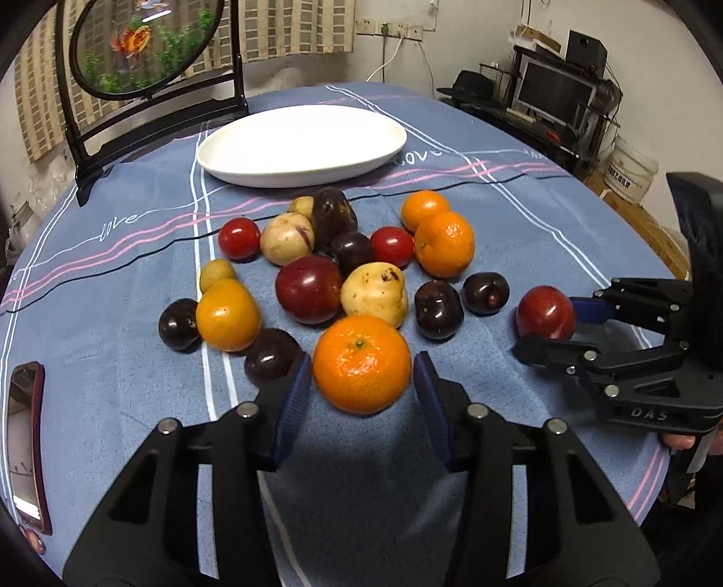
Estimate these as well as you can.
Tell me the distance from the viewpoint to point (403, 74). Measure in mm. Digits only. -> 1023
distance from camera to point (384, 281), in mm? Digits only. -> 142
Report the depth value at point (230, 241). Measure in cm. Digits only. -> 18.1
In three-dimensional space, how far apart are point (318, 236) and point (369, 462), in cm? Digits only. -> 14.2
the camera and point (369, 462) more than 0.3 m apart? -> nope
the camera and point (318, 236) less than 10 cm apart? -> nope
